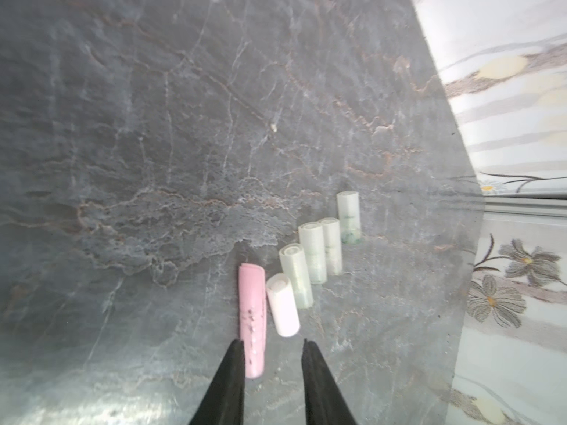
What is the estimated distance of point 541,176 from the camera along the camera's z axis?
19.86 inches

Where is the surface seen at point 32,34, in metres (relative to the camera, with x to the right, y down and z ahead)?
(-0.078, -0.052, 0.074)

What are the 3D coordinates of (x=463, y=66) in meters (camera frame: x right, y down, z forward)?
(0.241, -0.183, 0.337)

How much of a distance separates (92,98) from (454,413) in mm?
781

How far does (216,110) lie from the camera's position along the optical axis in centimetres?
11.7

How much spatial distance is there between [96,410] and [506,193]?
0.78 m

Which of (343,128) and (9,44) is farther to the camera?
(343,128)

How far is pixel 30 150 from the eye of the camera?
0.248 ft

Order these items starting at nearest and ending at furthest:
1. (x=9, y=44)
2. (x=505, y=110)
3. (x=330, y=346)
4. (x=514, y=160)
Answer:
1. (x=9, y=44)
2. (x=330, y=346)
3. (x=505, y=110)
4. (x=514, y=160)

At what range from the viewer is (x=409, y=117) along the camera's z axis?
0.858ft

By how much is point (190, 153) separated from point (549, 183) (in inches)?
28.04

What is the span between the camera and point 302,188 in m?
0.16

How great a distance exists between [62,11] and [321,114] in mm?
133

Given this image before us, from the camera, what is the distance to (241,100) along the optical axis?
0.412 ft

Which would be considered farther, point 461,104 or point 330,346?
point 461,104

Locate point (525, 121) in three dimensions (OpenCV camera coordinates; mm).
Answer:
(375, -133, 395)

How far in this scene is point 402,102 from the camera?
24.7 centimetres

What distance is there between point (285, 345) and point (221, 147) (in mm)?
126

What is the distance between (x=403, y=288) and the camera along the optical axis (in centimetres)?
28.9

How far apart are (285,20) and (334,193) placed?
107mm

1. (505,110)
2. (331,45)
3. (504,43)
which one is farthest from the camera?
(505,110)

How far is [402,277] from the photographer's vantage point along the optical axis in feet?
0.94
